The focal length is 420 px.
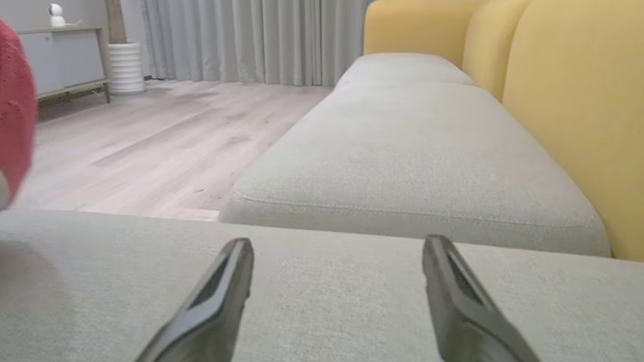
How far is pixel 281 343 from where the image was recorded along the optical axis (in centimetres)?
25.8

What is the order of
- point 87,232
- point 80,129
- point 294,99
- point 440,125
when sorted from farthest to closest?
point 294,99, point 80,129, point 440,125, point 87,232

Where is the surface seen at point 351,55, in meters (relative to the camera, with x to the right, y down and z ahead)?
(0.247, -1.043, 3.615)

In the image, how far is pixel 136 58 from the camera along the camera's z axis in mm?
3230

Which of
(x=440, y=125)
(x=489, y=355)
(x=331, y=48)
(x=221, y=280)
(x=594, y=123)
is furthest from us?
(x=331, y=48)

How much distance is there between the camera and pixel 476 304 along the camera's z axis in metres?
0.08

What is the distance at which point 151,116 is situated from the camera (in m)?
2.60

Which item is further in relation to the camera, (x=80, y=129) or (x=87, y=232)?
(x=80, y=129)

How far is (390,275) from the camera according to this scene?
1.105 feet

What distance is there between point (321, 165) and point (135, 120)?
2168 mm

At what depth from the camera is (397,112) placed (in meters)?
0.96

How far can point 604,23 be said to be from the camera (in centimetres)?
73.5

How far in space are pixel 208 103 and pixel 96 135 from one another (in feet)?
2.95

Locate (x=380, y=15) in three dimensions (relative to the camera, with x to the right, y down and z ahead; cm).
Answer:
(37.2, -104.5, 275.1)

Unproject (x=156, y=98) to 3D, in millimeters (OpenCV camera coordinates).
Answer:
(-1198, -596, 3148)

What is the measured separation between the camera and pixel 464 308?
0.257ft

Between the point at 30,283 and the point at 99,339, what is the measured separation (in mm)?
108

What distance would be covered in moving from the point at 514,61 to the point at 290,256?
1255 millimetres

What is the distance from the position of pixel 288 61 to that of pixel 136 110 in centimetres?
143.7

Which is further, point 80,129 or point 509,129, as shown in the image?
point 80,129

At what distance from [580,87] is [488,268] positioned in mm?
604

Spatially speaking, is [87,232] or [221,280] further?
[87,232]

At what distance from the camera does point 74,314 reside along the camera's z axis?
0.937ft
